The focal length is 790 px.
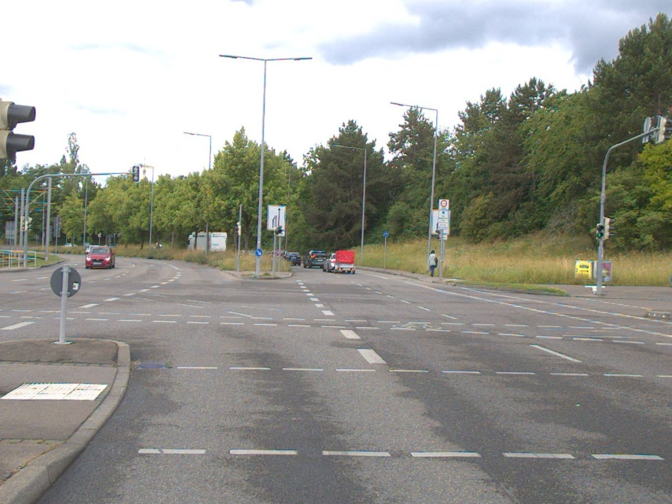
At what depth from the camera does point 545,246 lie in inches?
2334

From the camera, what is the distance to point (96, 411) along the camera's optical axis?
7.19 meters

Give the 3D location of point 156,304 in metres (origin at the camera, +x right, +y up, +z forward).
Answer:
(-4.96, -1.38, 21.75)

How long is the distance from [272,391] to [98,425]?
7.62 ft

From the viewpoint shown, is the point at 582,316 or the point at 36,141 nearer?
the point at 36,141

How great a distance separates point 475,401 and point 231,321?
9.09 meters

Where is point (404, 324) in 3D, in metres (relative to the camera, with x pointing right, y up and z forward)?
(1.44, -1.46, 16.86)

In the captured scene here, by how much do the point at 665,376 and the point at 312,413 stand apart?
16.9 feet

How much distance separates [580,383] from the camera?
963 cm

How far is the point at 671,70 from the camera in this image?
52.6 meters

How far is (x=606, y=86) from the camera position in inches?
2187

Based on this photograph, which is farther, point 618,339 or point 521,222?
point 521,222

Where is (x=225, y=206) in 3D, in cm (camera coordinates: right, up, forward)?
(-839, 330, 5982)

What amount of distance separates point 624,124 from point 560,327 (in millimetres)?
40256

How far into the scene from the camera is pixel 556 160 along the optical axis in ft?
210

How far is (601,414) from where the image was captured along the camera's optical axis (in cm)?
770

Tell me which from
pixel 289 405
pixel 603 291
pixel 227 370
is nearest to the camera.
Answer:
pixel 289 405

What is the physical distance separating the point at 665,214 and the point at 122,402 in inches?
1839

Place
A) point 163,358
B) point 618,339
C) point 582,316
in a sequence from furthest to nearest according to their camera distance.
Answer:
point 582,316 > point 618,339 > point 163,358

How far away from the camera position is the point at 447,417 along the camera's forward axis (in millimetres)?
7488

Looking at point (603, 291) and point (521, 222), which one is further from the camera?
point (521, 222)

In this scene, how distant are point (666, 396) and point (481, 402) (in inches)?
85.1

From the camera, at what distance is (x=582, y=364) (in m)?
11.2
